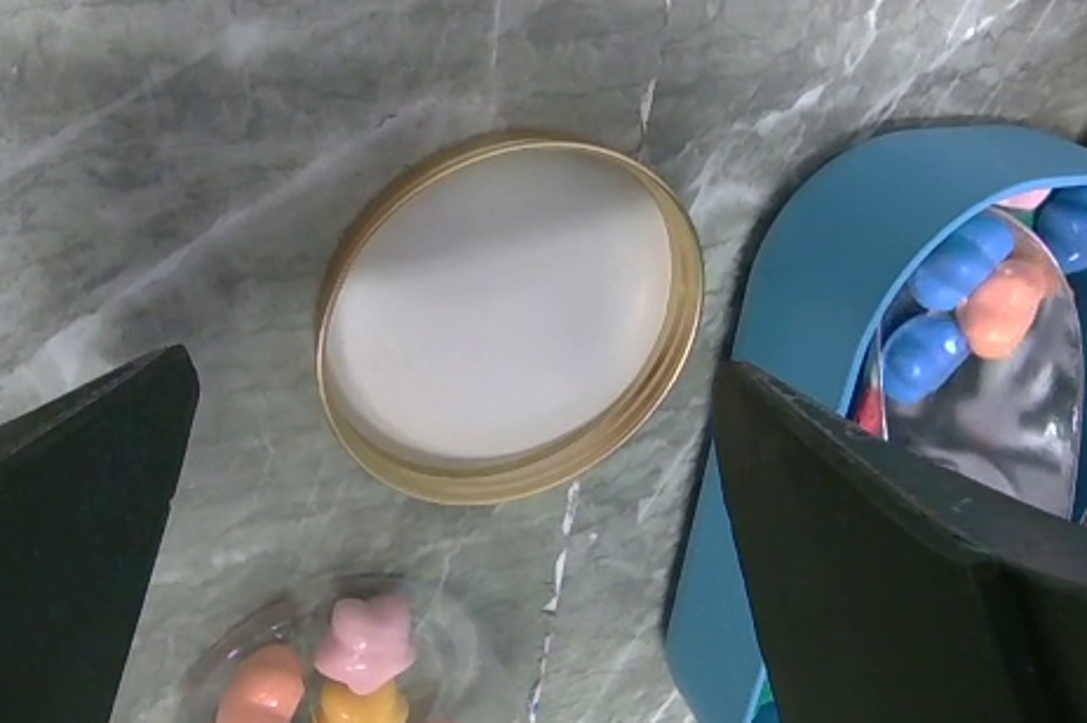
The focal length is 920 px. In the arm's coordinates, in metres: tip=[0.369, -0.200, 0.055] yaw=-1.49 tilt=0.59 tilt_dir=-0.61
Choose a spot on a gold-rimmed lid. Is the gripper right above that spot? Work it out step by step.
Gold-rimmed lid: at (505, 325)
Spot straight below the gripper: (378, 276)
Error right in the picture ≈ 0.029 m
Error up in the picture ≈ -0.016 m
Picture right, in the arm's axes = (cos(yaw), sin(yaw)) = (cos(-1.49), sin(-1.49)) = (0.081, -0.997)
Picture up, in the arm's axes = (-sin(yaw), cos(yaw)) = (0.997, 0.081)
Move = error right × picture right + error up × picture up = 0.029 × (0.081, -0.997) + (-0.016) × (0.997, 0.081) = (-0.014, -0.030) m
New position = tip + move = (0.369, -0.200) + (-0.014, -0.030) = (0.355, -0.230) m
Length of the move = √((-0.014)² + (-0.030)²) = 0.033 m
Lined up (within 0.02 m)? 0.033 ≥ 0.02, so no
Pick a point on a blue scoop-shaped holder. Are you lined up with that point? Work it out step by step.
Blue scoop-shaped holder: at (867, 219)
Spot straight below the gripper: (378, 276)
Error right in the picture ≈ 0.097 m
Error up in the picture ≈ 0.009 m
Picture right, in the arm's axes = (cos(yaw), sin(yaw)) = (cos(-1.49), sin(-1.49)) = (0.081, -0.997)
Picture up, in the arm's axes = (-sin(yaw), cos(yaw)) = (0.997, 0.081)
Move = error right × picture right + error up × picture up = 0.097 × (0.081, -0.997) + 0.009 × (0.997, 0.081) = (0.017, -0.096) m
New position = tip + move = (0.369, -0.200) + (0.017, -0.096) = (0.386, -0.296) m
Length of the move = √(0.017² + (-0.096)²) = 0.097 m
Lined up (within 0.02 m)? 0.097 ≥ 0.02, so no
